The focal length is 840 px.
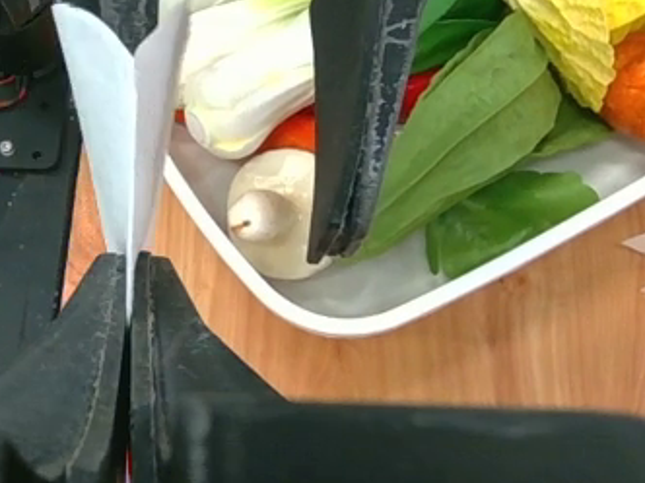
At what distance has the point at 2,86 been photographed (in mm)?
558

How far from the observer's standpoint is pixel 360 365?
1.688 feet

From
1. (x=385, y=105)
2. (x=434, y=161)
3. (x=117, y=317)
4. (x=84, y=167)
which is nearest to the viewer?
(x=117, y=317)

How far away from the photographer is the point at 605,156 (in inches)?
22.18

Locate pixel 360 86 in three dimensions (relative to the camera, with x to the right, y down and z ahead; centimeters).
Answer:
(0.6, -2.5, 13.6)

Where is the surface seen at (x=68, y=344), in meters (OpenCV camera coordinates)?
(-0.031, 0.013, 0.098)

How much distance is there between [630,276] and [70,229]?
34.4 cm

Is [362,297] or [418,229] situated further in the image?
[362,297]

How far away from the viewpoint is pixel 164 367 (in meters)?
0.093

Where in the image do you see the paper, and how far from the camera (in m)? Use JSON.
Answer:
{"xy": [117, 107], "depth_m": 0.128}

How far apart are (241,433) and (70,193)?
531mm

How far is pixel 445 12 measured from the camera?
1.748 feet

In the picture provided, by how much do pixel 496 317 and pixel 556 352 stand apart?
0.122 feet

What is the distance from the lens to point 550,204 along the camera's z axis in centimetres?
51.1

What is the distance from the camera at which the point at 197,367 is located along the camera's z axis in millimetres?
94

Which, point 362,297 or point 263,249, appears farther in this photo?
point 362,297

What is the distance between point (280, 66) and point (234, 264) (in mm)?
130

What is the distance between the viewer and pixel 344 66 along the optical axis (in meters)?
0.144
